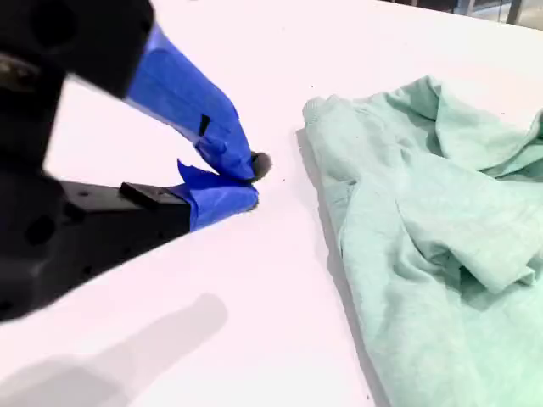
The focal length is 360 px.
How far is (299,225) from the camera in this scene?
210 millimetres

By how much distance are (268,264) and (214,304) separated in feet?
0.113

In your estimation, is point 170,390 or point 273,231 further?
point 273,231

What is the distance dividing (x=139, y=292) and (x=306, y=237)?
0.290 ft

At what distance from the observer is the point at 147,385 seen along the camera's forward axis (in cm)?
14.2

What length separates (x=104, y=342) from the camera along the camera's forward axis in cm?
15.6

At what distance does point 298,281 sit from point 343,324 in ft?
0.101

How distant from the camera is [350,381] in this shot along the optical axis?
0.142m

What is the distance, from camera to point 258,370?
0.479ft

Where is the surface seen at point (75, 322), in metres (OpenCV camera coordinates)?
(-0.094, 0.061, 0.164)

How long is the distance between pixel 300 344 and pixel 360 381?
27 mm

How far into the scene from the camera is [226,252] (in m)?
0.194

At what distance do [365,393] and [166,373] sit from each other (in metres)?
0.077

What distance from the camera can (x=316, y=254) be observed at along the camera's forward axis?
0.192 meters

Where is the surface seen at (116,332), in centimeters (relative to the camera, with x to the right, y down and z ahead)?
(-7.4, 6.5, 16.0)

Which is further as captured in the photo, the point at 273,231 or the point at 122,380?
the point at 273,231

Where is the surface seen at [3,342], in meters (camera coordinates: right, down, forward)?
(-0.119, 0.068, 0.157)

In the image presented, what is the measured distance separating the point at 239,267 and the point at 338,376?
7.2 centimetres

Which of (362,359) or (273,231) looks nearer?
(362,359)

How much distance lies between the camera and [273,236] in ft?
0.665

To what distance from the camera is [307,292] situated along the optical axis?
0.571 ft
